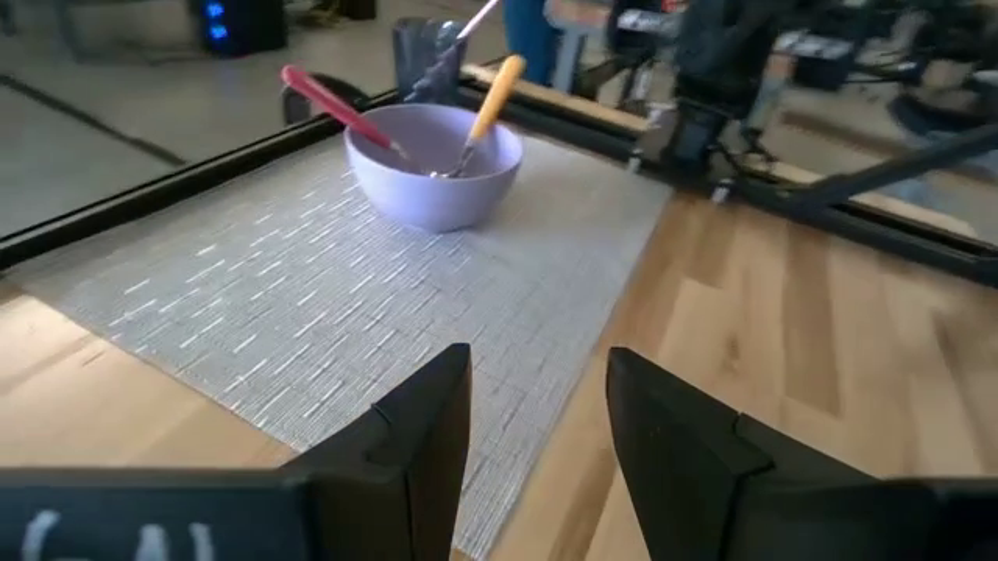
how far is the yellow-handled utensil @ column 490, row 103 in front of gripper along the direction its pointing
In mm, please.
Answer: 406 mm.
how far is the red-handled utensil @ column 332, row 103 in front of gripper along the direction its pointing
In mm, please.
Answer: 333 mm.
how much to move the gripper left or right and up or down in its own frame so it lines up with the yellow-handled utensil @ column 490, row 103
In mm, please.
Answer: Left 23 mm, up 56 mm.
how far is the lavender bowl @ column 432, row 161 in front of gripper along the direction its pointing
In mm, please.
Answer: 413 mm.
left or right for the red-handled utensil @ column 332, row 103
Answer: Left.
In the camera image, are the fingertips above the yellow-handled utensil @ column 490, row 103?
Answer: No.
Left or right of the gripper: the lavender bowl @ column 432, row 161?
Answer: Left.
